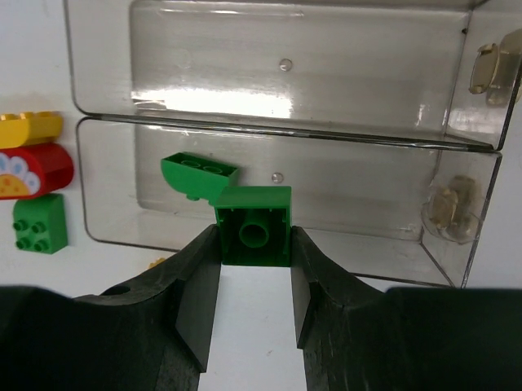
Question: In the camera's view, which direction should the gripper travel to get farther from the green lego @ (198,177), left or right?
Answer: right

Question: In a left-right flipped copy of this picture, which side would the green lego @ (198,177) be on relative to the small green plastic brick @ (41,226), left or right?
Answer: left

